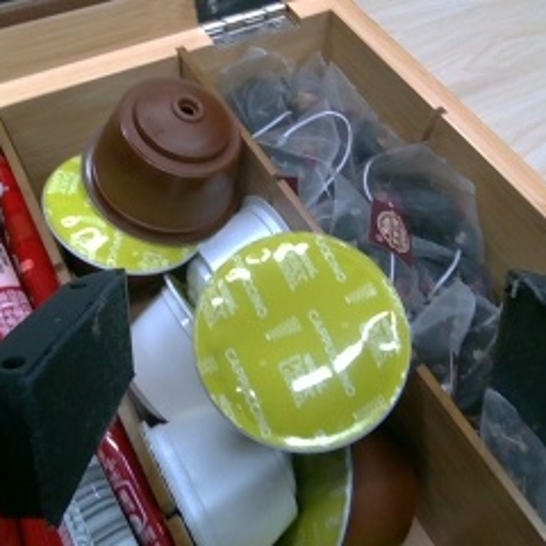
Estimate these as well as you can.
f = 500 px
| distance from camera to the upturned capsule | 141 mm. |
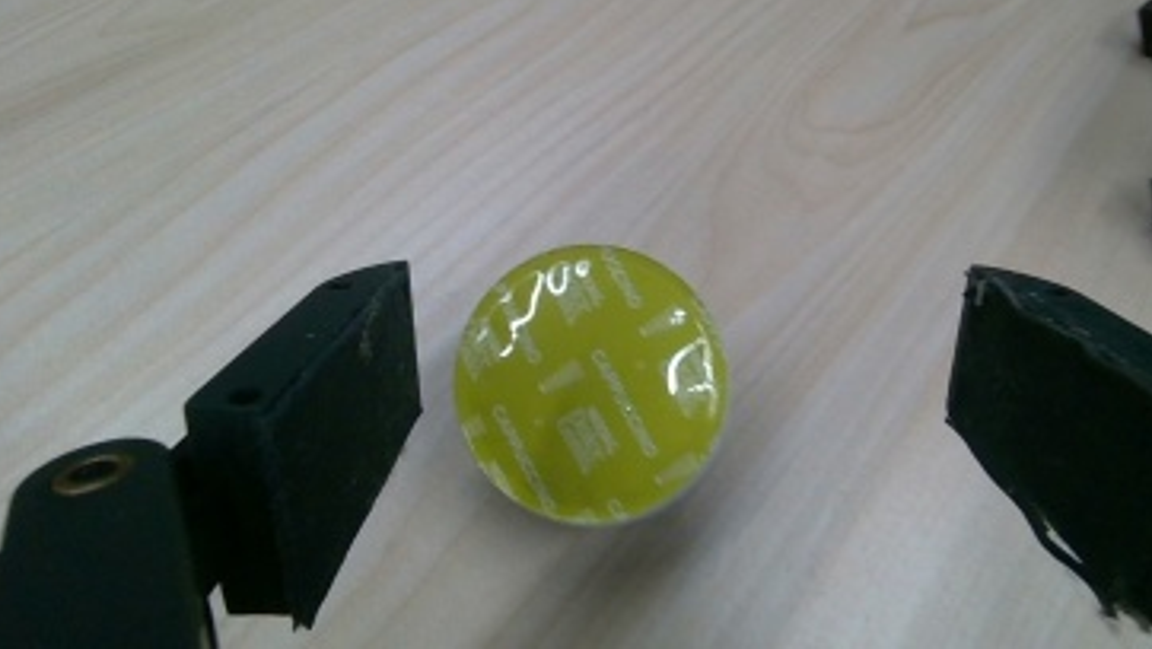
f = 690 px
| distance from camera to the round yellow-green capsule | 131 mm. |
